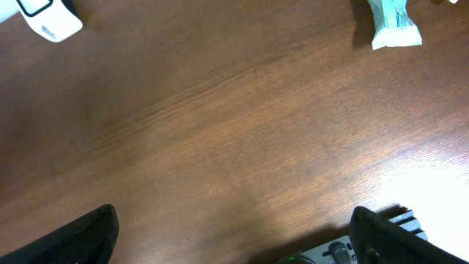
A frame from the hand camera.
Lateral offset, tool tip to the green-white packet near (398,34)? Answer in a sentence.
Measured left/right from the fingertips, the green-white packet near (398,34) sits 26.4 centimetres to the right.
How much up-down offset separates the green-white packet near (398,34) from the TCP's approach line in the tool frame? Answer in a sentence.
To line the gripper up with the green-white packet near (398,34) in its own frame, it must move 5.6 centimetres up.
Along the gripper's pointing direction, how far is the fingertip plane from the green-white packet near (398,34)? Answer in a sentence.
To be level with the green-white packet near (398,34), the gripper must still advance 33.8 centimetres.
